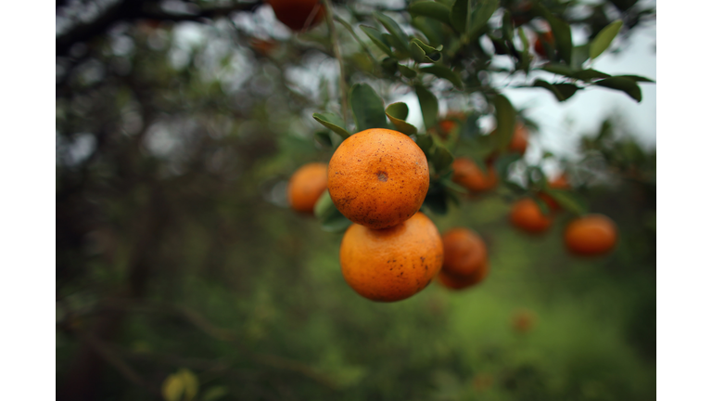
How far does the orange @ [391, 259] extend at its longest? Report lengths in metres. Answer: 0.064
